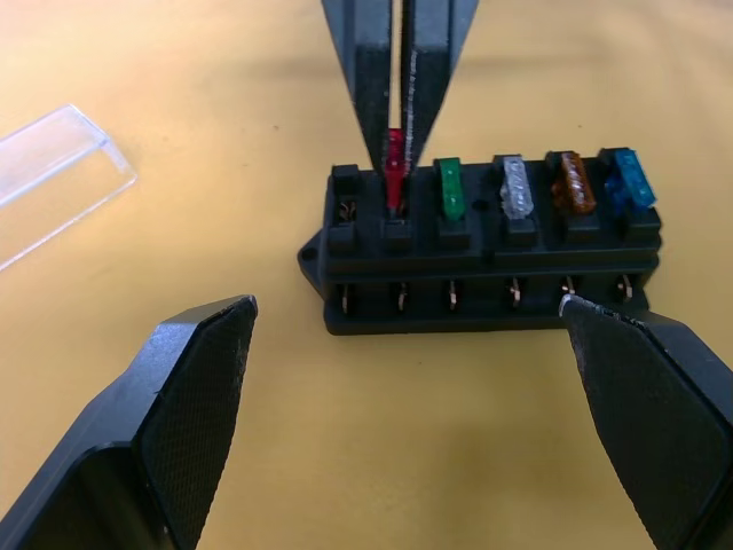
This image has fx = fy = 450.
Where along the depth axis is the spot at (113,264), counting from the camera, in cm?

17.5 cm.

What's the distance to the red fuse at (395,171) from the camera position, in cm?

About 11.9 cm from the camera.

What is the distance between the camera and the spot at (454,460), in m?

Roughly 0.122 m from the viewpoint.

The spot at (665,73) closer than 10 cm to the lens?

No.

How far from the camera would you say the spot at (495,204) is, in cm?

The spot at (495,204) sits about 13.2 cm away.

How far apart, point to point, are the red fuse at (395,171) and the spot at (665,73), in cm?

Somewhere around 16.7 cm.

